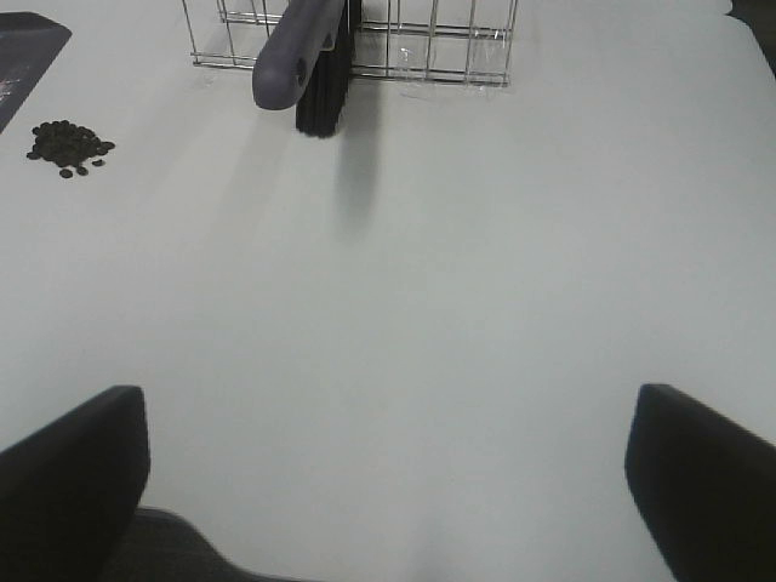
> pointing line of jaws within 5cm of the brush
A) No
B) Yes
A
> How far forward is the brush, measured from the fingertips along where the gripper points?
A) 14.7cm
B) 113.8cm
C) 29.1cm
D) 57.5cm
C
